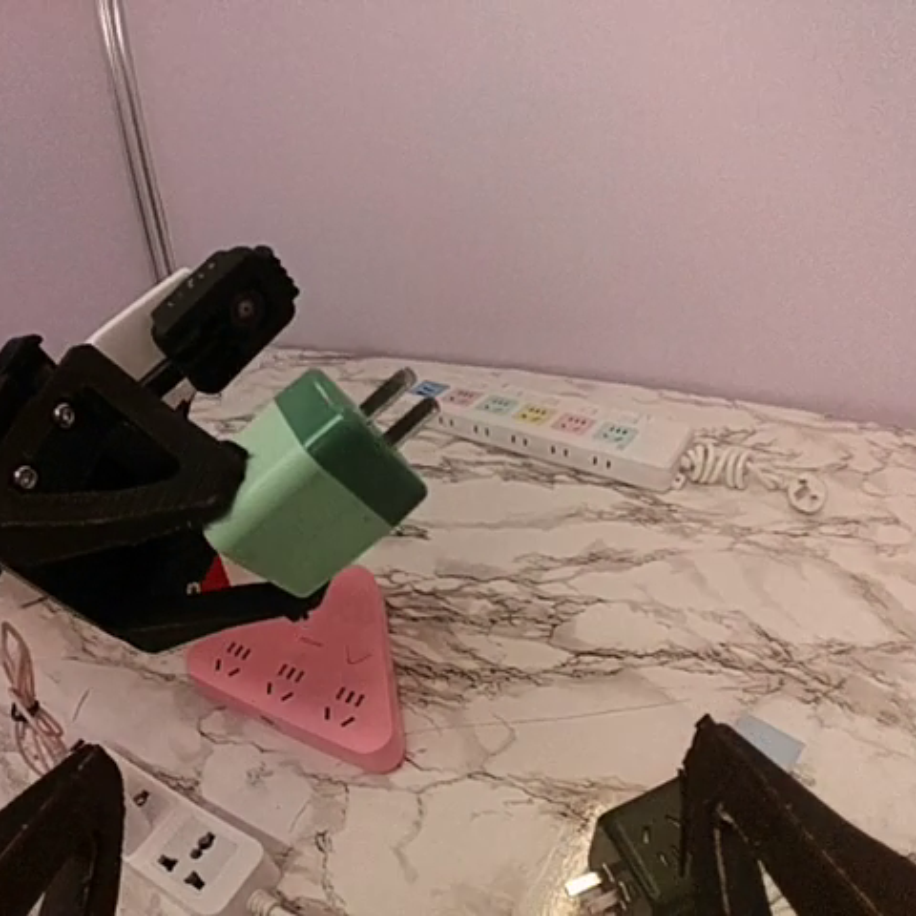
Prompt: Relative to the photo, should the dark green cube adapter be pushed down or up so it arrives at the pink triangular power strip?
Response: Up

Prompt: In the image, does the dark green cube adapter appear to the left of the gripper? Answer yes or no.
Response: No

Prompt: Is the gripper pointing at the plug with an error of more than 1.5 cm? Answer yes or no.
Response: Yes

Prompt: For a robot that picked up the pink triangular power strip, which way would it carry it to reach the dark green cube adapter, left or right in the frame?
Response: Right

Prompt: What depth direction, closer to the camera or farther from it, takes the dark green cube adapter to the plug?
Response: Closer

